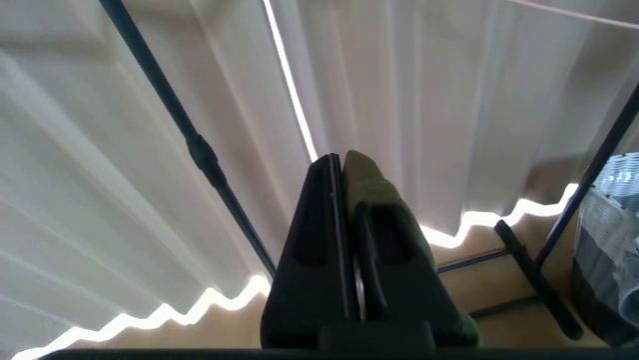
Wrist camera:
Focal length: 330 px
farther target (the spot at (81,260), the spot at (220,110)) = spot at (81,260)
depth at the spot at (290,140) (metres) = 0.719
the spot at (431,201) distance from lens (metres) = 1.027
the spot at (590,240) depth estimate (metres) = 0.782
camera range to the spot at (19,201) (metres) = 0.693
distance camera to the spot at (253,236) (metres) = 0.633
